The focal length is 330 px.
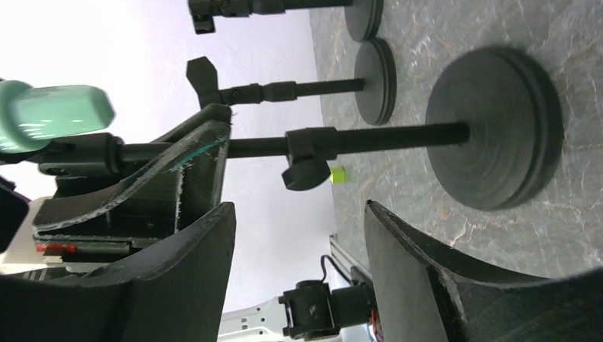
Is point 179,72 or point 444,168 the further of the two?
point 179,72

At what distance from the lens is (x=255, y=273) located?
83.1 centimetres

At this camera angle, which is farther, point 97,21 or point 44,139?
point 97,21

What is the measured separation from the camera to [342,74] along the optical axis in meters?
0.580

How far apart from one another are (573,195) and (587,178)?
1.3 centimetres

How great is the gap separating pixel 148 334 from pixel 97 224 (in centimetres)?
15.7

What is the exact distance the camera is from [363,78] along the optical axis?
1.392 feet

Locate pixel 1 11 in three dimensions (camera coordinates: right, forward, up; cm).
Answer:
(-67.8, 75.0, 36.1)

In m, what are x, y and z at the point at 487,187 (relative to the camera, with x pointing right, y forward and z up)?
(0.130, 0.231, -0.012)

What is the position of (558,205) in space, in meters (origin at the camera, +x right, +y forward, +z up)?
(0.151, 0.193, -0.020)

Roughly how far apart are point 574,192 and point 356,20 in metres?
0.336

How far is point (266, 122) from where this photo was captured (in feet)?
2.726

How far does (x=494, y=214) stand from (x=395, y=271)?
18.8 cm

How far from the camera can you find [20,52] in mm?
756

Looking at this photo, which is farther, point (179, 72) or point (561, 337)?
point (179, 72)

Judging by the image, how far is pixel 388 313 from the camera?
0.109 metres

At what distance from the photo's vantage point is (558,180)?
0.191 m

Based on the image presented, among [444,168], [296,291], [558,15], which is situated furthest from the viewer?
[296,291]

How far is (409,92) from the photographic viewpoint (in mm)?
352

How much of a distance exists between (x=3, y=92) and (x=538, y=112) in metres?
0.270

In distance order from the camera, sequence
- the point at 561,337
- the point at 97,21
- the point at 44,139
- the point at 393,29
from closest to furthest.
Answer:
the point at 561,337, the point at 44,139, the point at 393,29, the point at 97,21

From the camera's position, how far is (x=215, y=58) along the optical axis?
815 mm

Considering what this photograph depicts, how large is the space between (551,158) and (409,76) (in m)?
0.186
